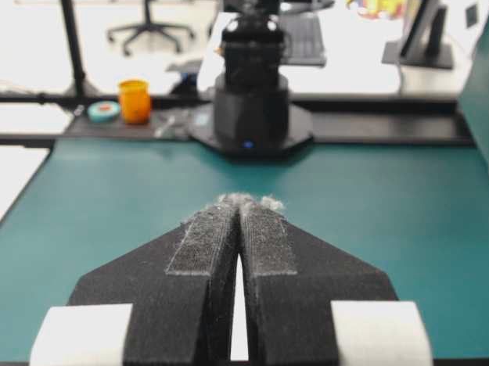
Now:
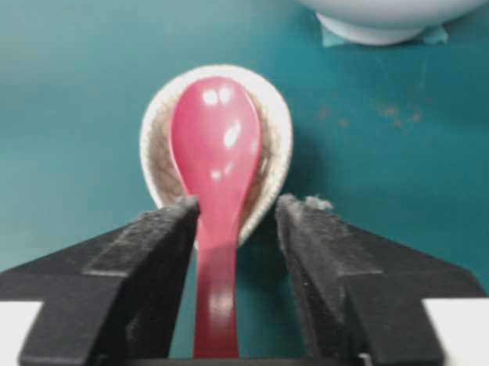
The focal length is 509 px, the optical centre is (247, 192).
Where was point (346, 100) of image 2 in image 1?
out of view
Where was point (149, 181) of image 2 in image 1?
out of view
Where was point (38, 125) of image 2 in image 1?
out of view
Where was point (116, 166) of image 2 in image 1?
out of view
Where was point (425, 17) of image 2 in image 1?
out of view
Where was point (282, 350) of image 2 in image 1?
out of view
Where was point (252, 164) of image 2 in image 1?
out of view
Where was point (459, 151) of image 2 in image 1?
out of view
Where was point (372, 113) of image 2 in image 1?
out of view
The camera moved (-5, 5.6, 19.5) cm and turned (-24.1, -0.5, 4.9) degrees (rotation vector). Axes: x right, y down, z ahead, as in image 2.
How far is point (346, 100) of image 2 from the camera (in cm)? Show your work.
In image 1: out of view, so can't triangulate
Estimated depth ≈ 25.6 cm
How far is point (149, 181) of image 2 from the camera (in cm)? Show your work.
In image 1: out of view, so can't triangulate
Estimated depth ≈ 20.1 cm
